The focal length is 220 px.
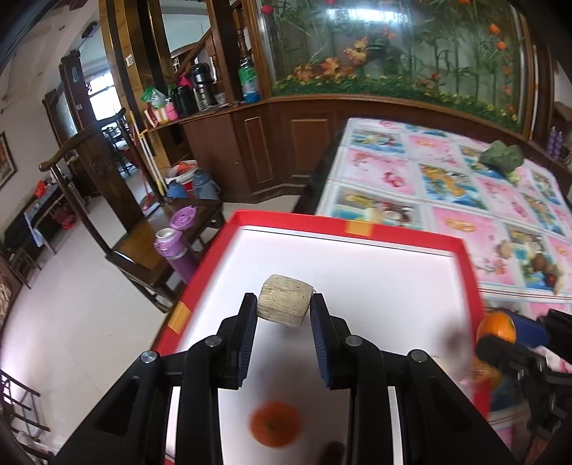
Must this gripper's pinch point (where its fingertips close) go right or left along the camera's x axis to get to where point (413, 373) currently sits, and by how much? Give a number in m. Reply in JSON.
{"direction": "right", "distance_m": 0.044}

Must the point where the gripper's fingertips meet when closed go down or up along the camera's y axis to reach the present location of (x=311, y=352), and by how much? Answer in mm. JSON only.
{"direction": "down", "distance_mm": 51}

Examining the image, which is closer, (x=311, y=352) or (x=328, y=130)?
(x=311, y=352)

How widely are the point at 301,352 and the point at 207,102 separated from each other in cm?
171.6

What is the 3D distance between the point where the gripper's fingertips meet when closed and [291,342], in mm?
56

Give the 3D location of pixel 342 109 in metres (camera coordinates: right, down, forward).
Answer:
(0.337, -0.761, 1.068)

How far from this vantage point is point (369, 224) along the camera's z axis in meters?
0.212

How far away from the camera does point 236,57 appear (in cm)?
103.5

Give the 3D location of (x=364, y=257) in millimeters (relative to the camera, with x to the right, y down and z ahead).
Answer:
(82, 16, 214)

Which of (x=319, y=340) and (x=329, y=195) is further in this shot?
(x=329, y=195)

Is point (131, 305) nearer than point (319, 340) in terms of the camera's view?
No

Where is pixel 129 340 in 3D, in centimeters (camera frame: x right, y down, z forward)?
(-89.0, 56.6, 94.6)

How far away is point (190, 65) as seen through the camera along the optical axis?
4.107 feet

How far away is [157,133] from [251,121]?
0.905m

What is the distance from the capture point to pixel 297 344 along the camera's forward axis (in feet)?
0.530

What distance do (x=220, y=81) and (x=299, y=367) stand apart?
5.612ft

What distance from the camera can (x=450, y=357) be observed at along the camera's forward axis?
0.129 m

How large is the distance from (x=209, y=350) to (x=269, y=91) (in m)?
1.463

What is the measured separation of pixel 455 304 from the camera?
0.163 m

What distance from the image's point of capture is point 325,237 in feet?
0.769

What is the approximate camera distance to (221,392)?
13.7 centimetres

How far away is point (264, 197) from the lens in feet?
5.207

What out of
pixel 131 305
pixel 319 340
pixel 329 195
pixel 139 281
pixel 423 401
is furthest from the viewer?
pixel 131 305

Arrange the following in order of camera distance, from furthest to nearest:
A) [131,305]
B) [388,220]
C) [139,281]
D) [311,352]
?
[131,305], [139,281], [388,220], [311,352]

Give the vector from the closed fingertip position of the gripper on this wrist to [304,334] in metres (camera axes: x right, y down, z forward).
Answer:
(0.017, 0.040, 0.036)

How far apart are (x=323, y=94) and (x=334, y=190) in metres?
1.111

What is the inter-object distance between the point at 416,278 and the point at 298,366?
14.1 centimetres
